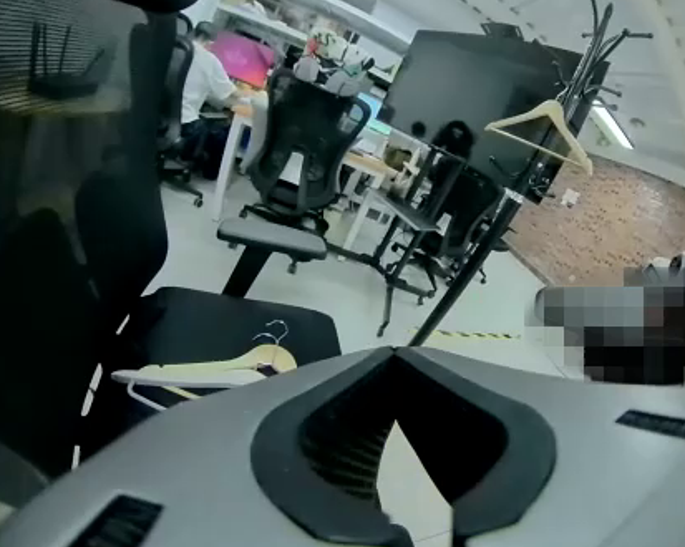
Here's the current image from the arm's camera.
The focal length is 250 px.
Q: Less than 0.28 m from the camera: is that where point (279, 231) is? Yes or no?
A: No.
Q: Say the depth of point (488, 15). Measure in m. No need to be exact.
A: About 1.57 m.
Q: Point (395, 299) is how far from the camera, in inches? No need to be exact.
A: About 68 in.
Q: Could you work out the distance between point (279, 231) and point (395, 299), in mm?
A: About 1285 mm.
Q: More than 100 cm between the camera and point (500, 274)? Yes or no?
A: Yes.
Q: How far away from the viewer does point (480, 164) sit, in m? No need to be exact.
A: About 0.96 m.
